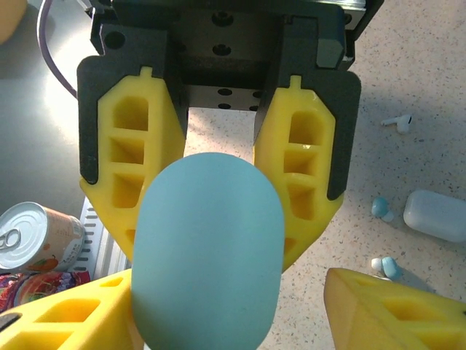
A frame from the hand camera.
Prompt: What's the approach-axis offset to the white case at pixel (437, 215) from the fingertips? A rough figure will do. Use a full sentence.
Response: Ignoring sideways offset, the white case at pixel (437, 215) is ahead of the fingertips along the tool axis by 7 inches.

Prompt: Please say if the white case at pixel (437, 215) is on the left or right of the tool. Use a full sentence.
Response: With respect to the fingers, the white case at pixel (437, 215) is located on the right.

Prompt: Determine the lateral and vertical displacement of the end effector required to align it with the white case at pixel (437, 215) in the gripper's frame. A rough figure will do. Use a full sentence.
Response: The sideways and vertical offset from the gripper's axis to the white case at pixel (437, 215) is 8 inches to the right and 3 inches down.

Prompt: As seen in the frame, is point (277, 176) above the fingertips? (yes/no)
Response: Yes.

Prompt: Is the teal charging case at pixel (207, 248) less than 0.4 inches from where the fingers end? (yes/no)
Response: no

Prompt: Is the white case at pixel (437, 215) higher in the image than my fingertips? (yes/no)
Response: Yes.

